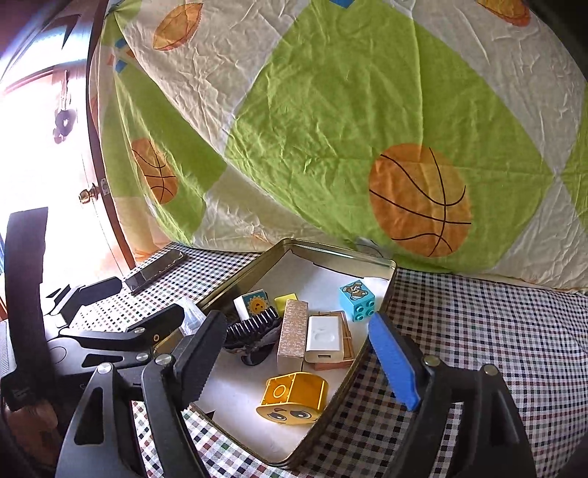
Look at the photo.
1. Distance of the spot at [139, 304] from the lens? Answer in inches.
About 13.1 in.
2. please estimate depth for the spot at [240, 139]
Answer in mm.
About 306 mm.
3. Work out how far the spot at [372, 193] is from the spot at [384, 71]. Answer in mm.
About 165 mm.
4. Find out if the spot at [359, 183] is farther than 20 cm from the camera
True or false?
True.
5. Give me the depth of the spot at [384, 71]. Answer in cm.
About 19.0 cm.
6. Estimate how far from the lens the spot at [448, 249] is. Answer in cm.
About 27.0 cm.
